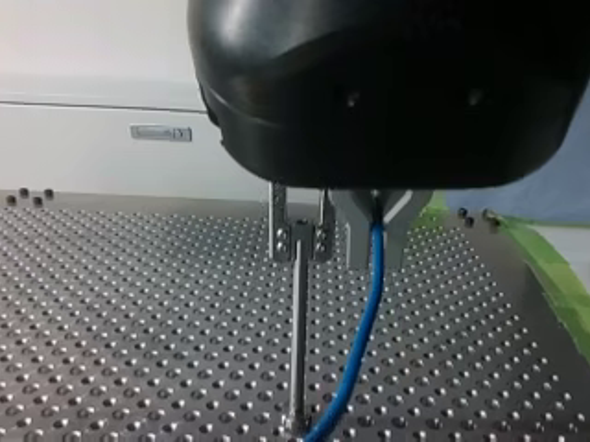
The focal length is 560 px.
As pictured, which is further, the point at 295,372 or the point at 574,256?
the point at 574,256

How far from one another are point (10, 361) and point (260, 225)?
300mm

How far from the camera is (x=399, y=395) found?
344 mm

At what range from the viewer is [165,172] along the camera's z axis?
1.151 m

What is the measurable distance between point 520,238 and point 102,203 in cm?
47.8

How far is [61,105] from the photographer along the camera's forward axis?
1.121 m

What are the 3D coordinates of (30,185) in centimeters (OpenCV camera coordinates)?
(-53.3, -7.2, 117.6)

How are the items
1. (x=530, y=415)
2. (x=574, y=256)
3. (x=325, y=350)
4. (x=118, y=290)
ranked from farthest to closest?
(x=574, y=256) > (x=118, y=290) > (x=325, y=350) > (x=530, y=415)

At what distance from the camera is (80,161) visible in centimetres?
115.3

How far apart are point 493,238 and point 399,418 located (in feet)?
1.098

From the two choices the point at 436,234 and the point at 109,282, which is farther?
the point at 436,234

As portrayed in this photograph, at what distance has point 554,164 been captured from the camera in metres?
0.854

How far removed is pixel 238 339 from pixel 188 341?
35mm

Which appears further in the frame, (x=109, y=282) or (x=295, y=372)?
(x=109, y=282)

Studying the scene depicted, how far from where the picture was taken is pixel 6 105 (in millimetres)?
1126

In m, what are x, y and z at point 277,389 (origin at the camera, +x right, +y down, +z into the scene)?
(-0.011, 0.106, 0.351)

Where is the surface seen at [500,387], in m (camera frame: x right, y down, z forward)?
(0.133, 0.108, 0.353)

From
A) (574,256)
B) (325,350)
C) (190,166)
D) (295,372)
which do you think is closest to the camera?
(295,372)

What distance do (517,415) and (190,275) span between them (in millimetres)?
290

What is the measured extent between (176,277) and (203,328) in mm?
91

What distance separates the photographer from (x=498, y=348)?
39.6cm

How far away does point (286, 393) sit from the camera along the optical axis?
34.4 cm

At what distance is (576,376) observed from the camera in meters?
0.366
